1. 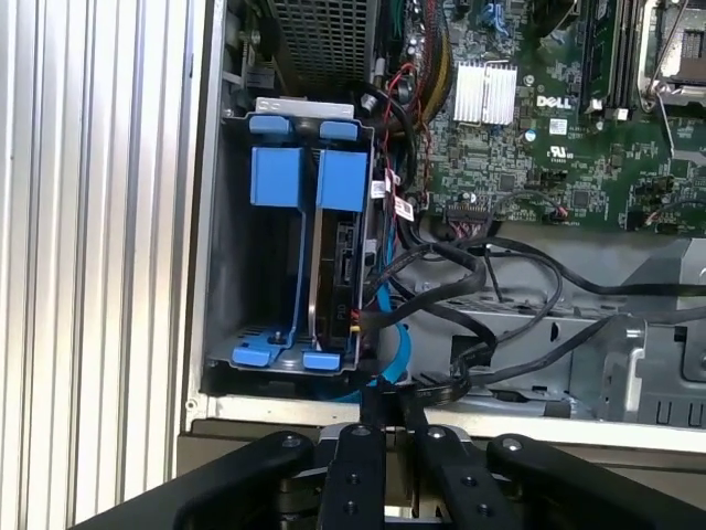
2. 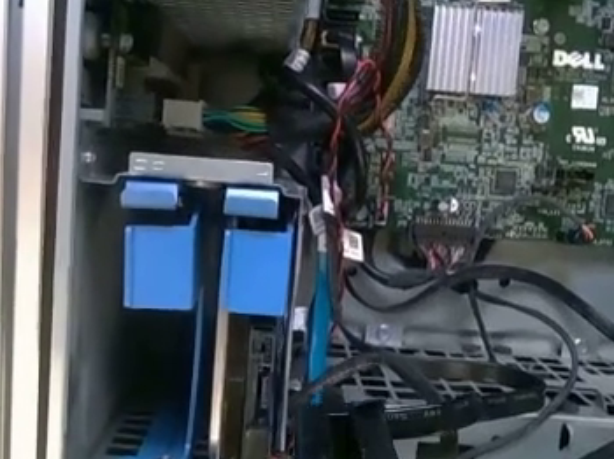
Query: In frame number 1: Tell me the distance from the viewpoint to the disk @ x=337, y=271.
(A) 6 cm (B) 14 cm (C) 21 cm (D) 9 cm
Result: C
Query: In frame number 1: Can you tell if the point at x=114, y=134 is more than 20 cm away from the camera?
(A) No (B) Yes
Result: B
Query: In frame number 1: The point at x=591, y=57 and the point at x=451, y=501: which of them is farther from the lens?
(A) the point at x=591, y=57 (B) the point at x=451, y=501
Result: A
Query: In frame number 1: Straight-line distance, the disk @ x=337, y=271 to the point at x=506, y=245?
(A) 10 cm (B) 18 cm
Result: B
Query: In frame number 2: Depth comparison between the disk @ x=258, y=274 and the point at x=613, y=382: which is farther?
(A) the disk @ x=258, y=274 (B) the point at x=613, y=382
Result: B
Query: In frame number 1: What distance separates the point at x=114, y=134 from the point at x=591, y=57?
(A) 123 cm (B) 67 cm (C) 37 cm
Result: C
